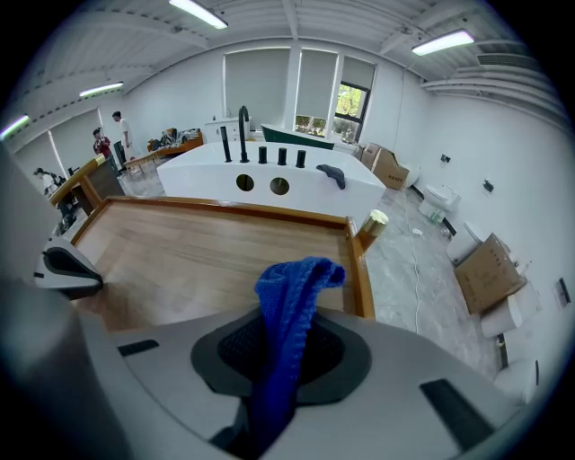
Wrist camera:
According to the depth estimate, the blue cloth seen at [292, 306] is seven centimetres from the camera.
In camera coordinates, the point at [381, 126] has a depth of two hundred twenty-nine centimetres.
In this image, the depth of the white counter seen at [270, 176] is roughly sixty-nine centimetres.
